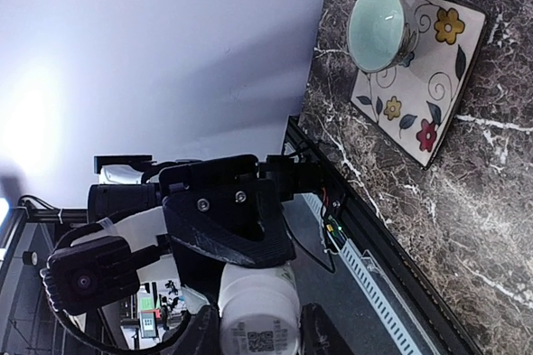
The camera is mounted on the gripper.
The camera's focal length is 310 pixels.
- Is the flower-printed tile within a radius of 88 cm around the gripper fingertips? (yes/no)
= Yes.
